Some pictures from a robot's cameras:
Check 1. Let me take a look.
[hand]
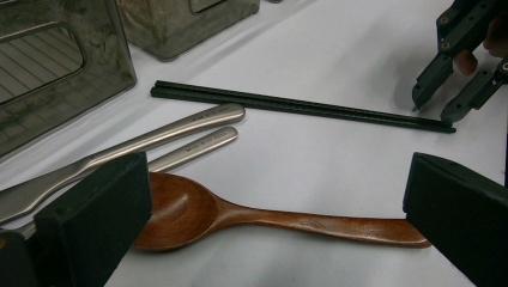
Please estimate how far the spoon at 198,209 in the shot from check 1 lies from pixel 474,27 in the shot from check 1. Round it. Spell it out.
Twenty-four centimetres

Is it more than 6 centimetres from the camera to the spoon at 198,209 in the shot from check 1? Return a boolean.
True

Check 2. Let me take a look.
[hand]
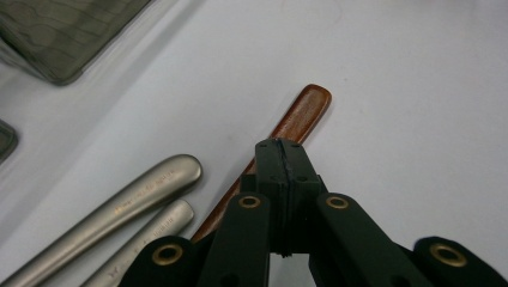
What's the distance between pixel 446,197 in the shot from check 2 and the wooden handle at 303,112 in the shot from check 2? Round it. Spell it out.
Eight centimetres

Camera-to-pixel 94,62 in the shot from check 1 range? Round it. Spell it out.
Seventeen centimetres

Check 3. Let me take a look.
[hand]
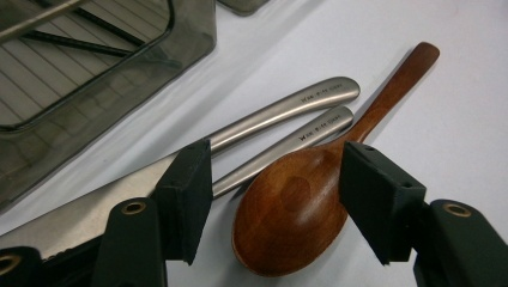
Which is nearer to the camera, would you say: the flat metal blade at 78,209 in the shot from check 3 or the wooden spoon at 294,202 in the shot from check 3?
The wooden spoon

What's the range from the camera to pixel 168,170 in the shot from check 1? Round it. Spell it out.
Sixteen centimetres

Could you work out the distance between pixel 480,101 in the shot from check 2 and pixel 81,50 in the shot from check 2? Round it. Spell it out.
Twenty-two centimetres

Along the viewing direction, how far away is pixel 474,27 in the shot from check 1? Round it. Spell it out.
Twenty centimetres

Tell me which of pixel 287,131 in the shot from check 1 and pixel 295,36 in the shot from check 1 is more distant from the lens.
Pixel 295,36 in the shot from check 1

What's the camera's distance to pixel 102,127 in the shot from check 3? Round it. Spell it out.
Thirteen centimetres

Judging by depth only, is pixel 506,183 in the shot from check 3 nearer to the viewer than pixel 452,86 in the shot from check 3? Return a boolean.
True

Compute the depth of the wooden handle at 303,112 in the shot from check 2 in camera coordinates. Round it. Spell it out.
Thirteen centimetres

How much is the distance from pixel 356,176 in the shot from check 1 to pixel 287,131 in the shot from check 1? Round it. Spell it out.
Six centimetres

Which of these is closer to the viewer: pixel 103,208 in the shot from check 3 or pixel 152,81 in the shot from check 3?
Pixel 103,208 in the shot from check 3

